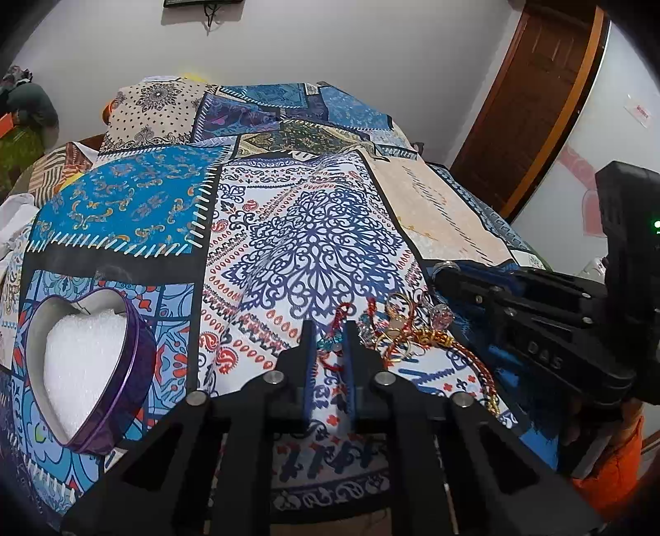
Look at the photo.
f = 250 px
At what distance from the camera does point (372, 250) appear? A rough figure will do. Reply in plain English.
7 inches, roughly.

At what distance from the camera does point (434, 109) appear? A rough figure will do. Reply in plain English.
60 inches, roughly.

At what distance from the camera does point (322, 191) appear? A rough figure will do. Reply in plain English.
8 inches, roughly.

At what distance from the camera does point (284, 441) appear? A rough figure will do. Reply in plain English.
3 inches, roughly.

At what distance from the camera does point (196, 383) appear? A rough figure will do. Reply in plain English.
5 inches, roughly.

At what distance from the camera does point (327, 52) appear? A rough figure will do. Reply in plain English.
41 inches, roughly.

Please tell me the depth of point (413, 358) as seen from the camera. A rough figure will do. Reply in plain English.
I'd estimate 5 inches.

What's the length of the vector from point (372, 250) to point (327, 52)? A rough figure will do. Reply in plain English.
Around 58 inches.

